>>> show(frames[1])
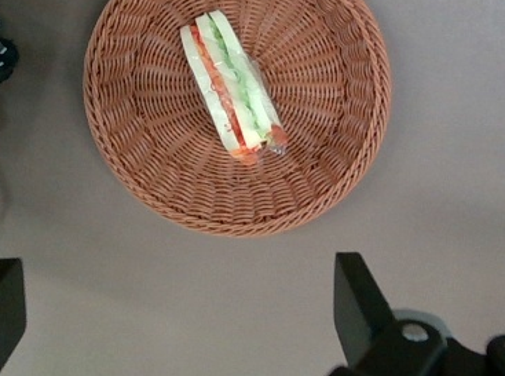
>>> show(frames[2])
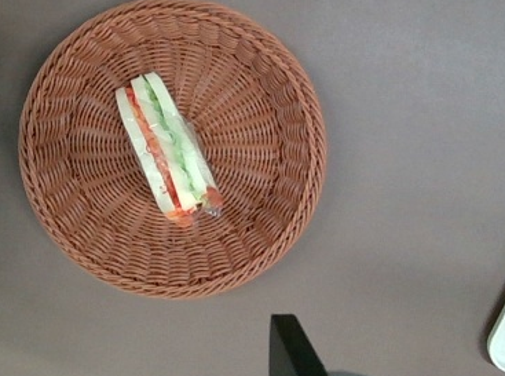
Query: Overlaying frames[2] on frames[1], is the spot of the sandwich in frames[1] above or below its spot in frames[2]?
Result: Above.
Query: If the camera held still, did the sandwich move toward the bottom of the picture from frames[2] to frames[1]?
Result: No.
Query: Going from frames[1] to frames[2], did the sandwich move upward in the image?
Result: No.
